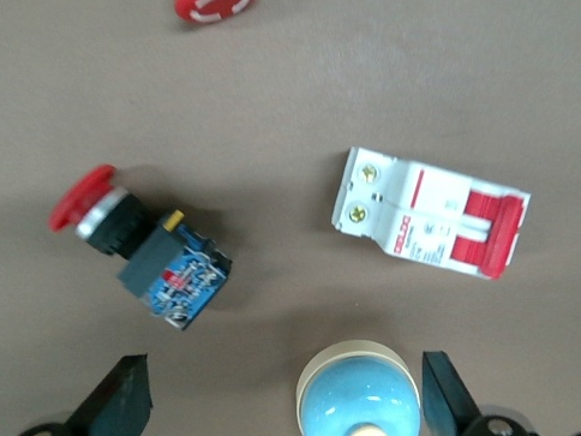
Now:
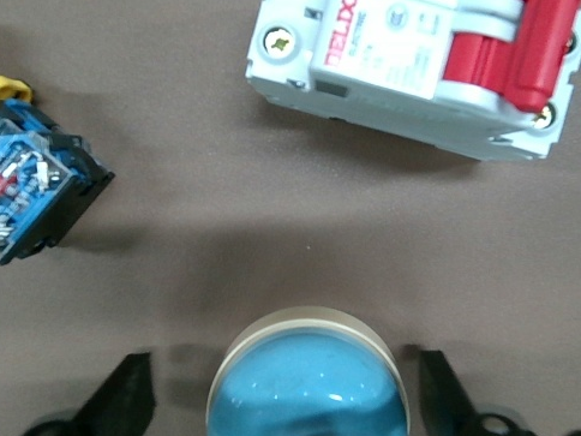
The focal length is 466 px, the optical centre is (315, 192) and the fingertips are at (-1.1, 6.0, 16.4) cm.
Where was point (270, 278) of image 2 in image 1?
[332, 322]
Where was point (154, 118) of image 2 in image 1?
[256, 225]
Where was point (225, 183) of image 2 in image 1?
[303, 265]
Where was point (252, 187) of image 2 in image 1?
[321, 268]
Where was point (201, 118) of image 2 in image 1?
[288, 225]
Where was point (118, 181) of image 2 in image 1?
[234, 266]
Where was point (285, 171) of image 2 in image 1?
[340, 259]
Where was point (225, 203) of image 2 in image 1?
[303, 278]
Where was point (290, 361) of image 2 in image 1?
[350, 377]
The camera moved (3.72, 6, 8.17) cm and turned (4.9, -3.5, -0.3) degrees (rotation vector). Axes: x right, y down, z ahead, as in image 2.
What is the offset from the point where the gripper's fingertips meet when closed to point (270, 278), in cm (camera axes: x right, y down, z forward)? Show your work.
Same point in image 1: (332, 322)
Lens distortion: small
Without the rotation = (332, 322) rotated by (-4.9, 3.5, 0.3) degrees = (361, 367)
Disparity in x = 361 - 270 = 91 px
Pixels from centre = 361 - 315 = 46 px
Depth = (focal length * move right - pixels from centre * move ahead) / disparity = (466 * 3.72 - 46 * 8.17) / 91 = (1733.52 - 375.82) / 91 = 1357.7 / 91 = 14.9 cm
Right of the camera = (x - centre x) * depth / focal length = (270 - 315) * 14.9 / 466 = -1.4 cm
Down from the camera = (y - centre y) * depth / focal length = (278 - 192) * 14.9 / 466 = 2.7 cm
From the fingertips = (right, down, depth) - fingertips = (-1.4, 2.7, 14.9) - (-1.1, 6.0, 16.4) = (-0.3, -3.3, -1.5) cm
Between the fingers? no
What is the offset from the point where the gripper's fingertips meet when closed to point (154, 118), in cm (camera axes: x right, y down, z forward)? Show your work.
Same point in image 1: (256, 225)
Lens distortion: small
Without the rotation = (256, 225) rotated by (-4.9, 3.5, 0.3) degrees = (284, 265)
Disparity in y = 265 - 118 = 147 px
Pixels from centre = 265 - 192 = 73 px
Depth = (focal length * move down - pixels from centre * move ahead) / disparity = (466 * 6 - 73 * 8.17) / 147 = (2796 - 596.41) / 147 = 2199.59 / 147 = 15.0 cm
Right of the camera = (x - centre x) * depth / focal length = (154 - 315) * 15.0 / 466 = -5.2 cm
Down from the camera = (y - centre y) * depth / focal length = (118 - 192) * 15.0 / 466 = -2.4 cm
From the fingertips = (right, down, depth) - fingertips = (-5.2, -2.4, 15.0) - (-1.1, 6.0, 16.4) = (-4.1, -8.4, -1.4) cm
Between the fingers? no
